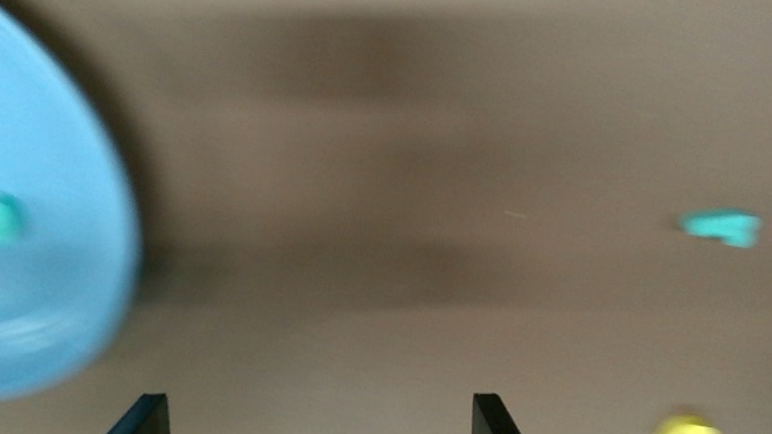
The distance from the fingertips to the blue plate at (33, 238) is 148 millimetres.
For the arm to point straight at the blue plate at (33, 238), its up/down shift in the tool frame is 45 millimetres up.
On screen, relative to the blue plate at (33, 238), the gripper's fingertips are lower.
